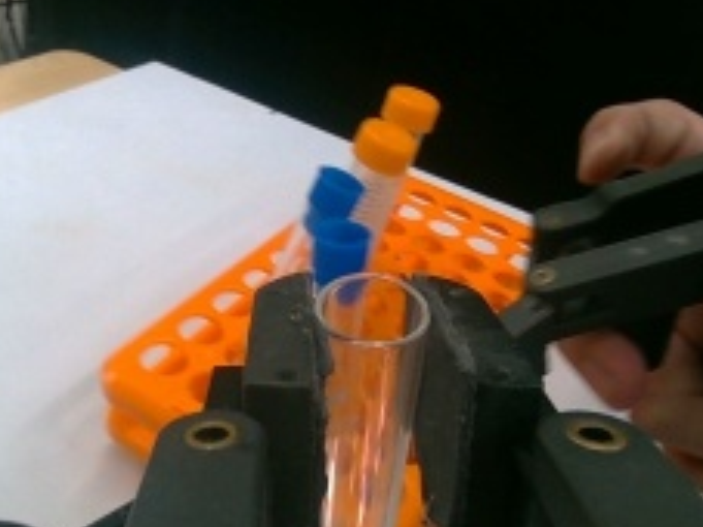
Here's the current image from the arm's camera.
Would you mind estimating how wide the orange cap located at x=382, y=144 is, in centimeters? 2.0
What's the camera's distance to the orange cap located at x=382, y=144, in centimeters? 23.1
